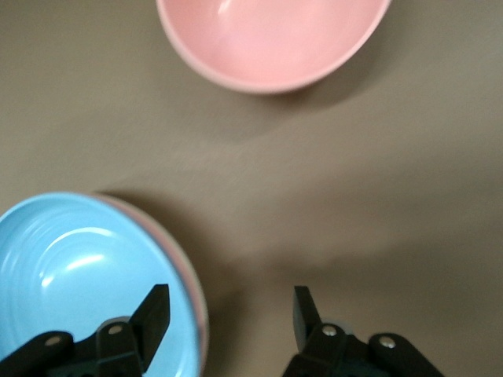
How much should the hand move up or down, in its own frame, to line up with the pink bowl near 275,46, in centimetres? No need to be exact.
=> Up 15 cm.
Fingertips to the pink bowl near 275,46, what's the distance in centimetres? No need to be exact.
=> 17 cm.
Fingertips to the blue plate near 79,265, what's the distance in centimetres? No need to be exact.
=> 15 cm.
